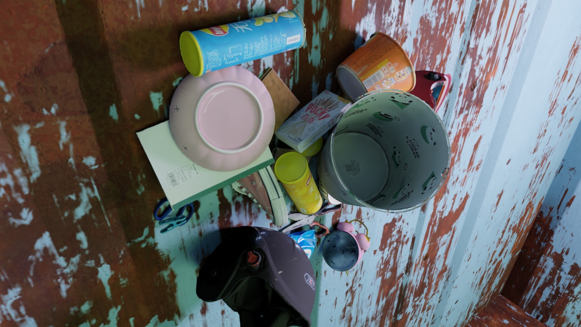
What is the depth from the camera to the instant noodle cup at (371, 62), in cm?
90.4
